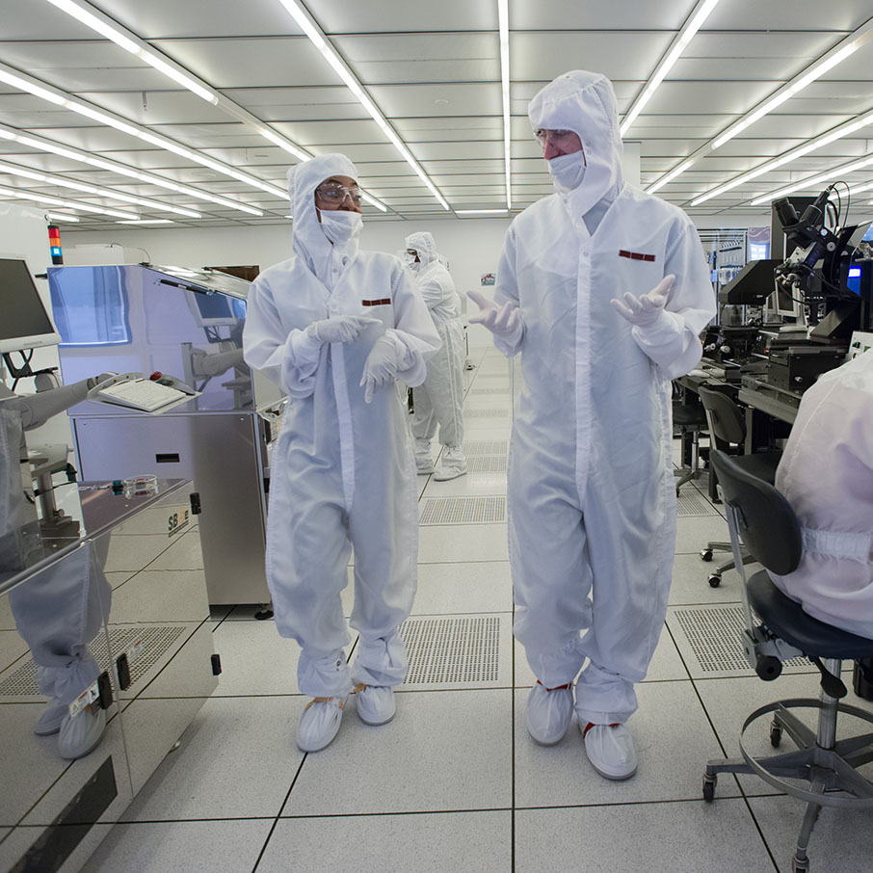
What's the z-distance of the spot at pixel 586,698 from the camera?

approx. 273 cm

Depth estimate for the person in white cleanroom suit at 591,417, please.

approx. 254 cm

how far away is the white shoe cover at 611,750 from the camera in this shot

approx. 265 cm

Where along the depth axis is the white glove at 340,328, counting from the camera?

approx. 265 cm

Compute the norm of the vector from the white glove at 340,328 to the white shoe cover at 611,750.

approx. 149 cm

